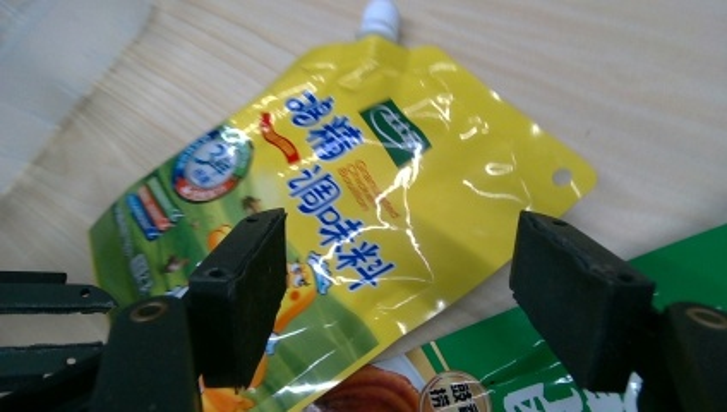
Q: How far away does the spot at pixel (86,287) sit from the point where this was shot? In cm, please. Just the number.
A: 12.9
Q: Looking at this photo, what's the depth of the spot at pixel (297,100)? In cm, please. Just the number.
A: 18.8
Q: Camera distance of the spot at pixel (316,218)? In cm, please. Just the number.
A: 16.1
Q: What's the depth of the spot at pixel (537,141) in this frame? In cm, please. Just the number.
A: 15.8
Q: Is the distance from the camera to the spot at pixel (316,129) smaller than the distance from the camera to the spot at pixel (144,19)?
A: Yes.
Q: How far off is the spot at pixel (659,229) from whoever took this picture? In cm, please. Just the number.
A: 14.7
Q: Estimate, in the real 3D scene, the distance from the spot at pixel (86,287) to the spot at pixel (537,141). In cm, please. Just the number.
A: 18.2
